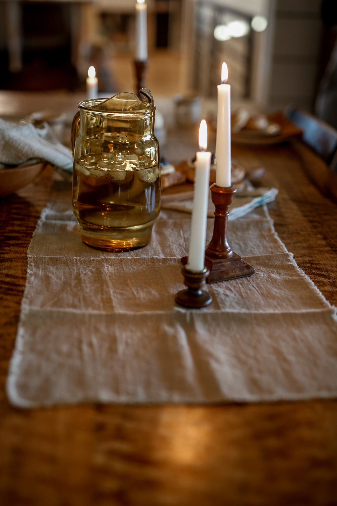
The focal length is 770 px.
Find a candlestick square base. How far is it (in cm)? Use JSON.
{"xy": [225, 268], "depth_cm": 101.2}
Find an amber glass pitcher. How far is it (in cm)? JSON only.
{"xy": [115, 171], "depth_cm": 102.9}
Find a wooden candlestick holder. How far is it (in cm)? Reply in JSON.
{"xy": [220, 243], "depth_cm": 102.6}
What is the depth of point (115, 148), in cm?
106.1
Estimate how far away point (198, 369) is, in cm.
84.3
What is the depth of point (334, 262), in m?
1.08
